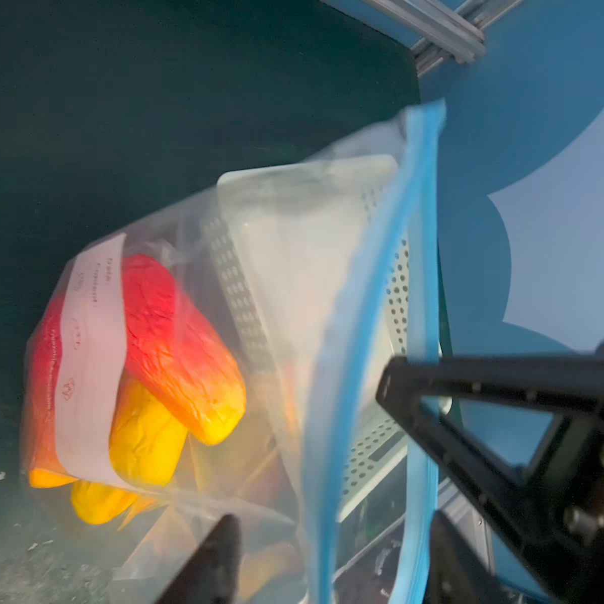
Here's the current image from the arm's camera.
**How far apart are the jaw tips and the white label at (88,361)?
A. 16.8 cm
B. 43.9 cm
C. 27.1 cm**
A. 16.8 cm

